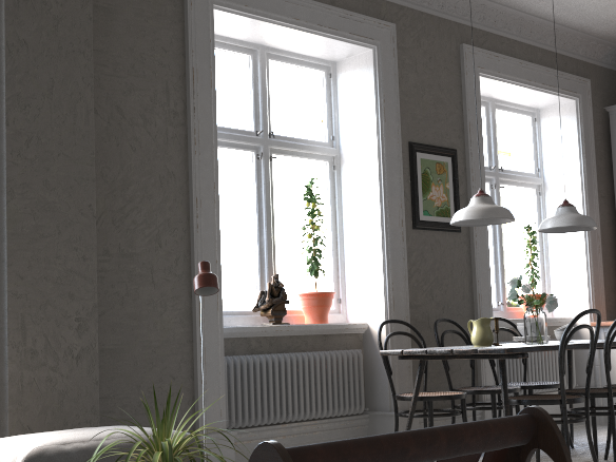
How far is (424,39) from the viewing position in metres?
6.81

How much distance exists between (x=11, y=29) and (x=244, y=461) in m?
2.78

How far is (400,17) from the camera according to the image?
6.65m

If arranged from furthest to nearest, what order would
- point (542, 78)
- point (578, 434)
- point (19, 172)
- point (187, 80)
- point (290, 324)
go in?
point (542, 78), point (578, 434), point (290, 324), point (187, 80), point (19, 172)

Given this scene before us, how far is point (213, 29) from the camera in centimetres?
547

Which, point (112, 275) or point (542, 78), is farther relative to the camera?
point (542, 78)

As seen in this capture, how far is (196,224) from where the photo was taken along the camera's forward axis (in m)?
5.23

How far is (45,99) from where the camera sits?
4507 millimetres

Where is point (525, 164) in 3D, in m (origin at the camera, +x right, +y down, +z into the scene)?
(3.35, -1.03, 14.43)

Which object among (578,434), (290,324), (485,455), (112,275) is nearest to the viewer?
(485,455)

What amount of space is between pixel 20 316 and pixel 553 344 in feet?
9.71

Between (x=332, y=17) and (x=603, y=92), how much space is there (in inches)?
134

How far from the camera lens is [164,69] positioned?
523 cm

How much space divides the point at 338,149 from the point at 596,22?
2682 millimetres

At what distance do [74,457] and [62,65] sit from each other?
2.04 metres

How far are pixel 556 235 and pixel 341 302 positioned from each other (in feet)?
8.55

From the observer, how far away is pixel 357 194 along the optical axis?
6466mm

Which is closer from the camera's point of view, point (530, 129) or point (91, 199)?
point (91, 199)

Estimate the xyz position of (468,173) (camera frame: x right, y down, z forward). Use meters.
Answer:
(1.19, -0.43, 6.96)

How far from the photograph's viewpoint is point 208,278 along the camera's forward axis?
3.51 metres

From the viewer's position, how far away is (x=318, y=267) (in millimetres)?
6241

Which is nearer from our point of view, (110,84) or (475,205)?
(110,84)

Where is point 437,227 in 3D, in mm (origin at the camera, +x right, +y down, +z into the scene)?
(918, -26, 6648)
